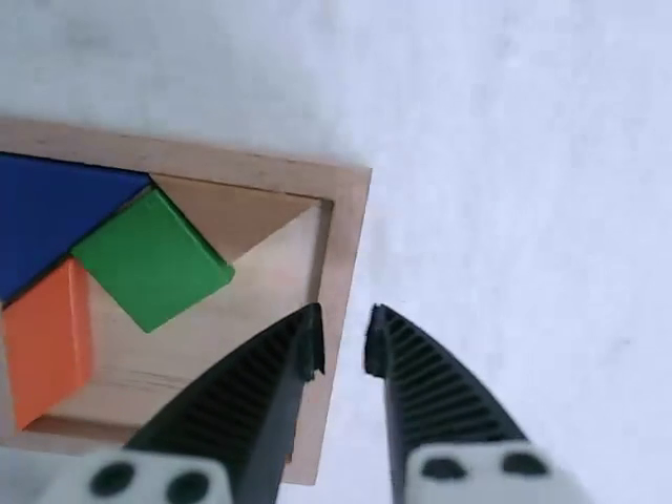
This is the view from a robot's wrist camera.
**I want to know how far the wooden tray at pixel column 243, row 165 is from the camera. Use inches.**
The camera is 5.7 in from the wooden tray at pixel column 243, row 165.

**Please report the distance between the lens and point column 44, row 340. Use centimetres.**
That's 16.1 cm.

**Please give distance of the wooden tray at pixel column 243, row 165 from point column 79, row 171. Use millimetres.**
48 mm

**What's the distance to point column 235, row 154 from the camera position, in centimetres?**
About 14.3 cm from the camera.

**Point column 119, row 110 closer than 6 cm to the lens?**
No.

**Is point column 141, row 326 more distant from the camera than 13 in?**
No.

